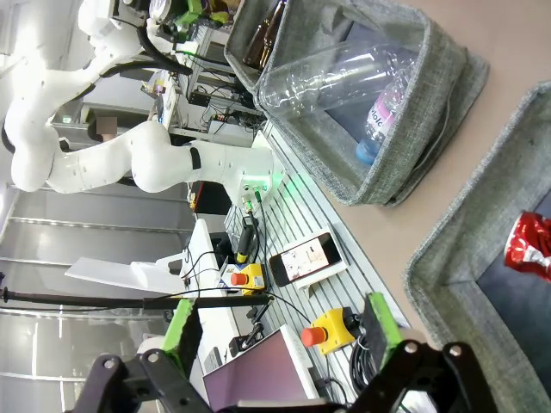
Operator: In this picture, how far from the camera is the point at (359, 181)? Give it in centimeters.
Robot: Roughly 38.4 centimeters.
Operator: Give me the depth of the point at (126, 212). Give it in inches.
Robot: I'd estimate 152.5 inches.
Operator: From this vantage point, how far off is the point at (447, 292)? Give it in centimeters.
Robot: It's 27.4 centimeters away.
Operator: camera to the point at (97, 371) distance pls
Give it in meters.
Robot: Maybe 0.079 meters.
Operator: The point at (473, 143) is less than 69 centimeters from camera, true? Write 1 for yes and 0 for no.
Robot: 1
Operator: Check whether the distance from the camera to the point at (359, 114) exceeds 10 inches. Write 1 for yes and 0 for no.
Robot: 1
